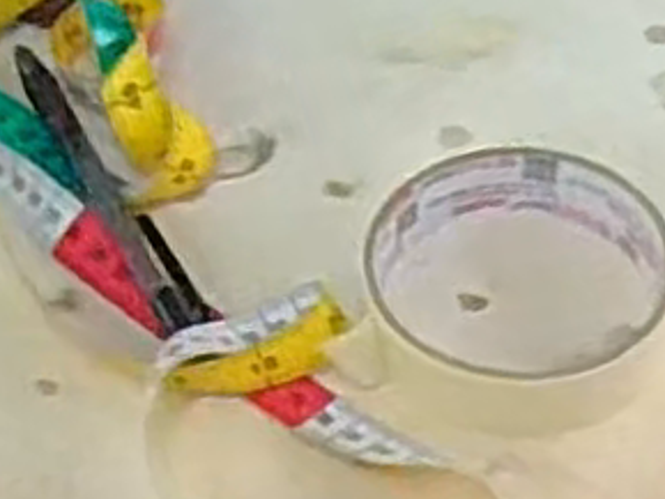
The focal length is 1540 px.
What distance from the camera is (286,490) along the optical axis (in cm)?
40.0

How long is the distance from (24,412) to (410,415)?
10.7 centimetres

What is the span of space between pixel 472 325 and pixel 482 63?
0.11m

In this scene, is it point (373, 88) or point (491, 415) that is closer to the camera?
point (491, 415)

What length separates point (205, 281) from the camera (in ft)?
1.48

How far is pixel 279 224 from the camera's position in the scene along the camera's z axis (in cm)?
46.7

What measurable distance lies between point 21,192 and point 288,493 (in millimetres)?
134

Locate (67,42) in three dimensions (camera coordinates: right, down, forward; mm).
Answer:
(-87, -68, 503)

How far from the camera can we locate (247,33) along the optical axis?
51.3 cm

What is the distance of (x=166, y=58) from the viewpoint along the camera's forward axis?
1.655ft

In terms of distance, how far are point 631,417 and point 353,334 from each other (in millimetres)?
75

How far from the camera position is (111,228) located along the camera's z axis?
1.471 feet

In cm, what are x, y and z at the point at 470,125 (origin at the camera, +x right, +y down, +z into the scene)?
(4.2, -3.9, 48.7)

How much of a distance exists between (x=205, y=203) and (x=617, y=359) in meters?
0.13

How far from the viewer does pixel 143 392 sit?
1.389 feet

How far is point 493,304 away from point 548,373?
0.091ft

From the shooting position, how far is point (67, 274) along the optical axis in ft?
1.47

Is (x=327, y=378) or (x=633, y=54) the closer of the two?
(x=327, y=378)

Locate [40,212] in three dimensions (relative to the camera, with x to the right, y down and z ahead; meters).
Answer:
(-0.088, -0.011, 0.461)

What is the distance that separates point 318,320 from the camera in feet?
1.37
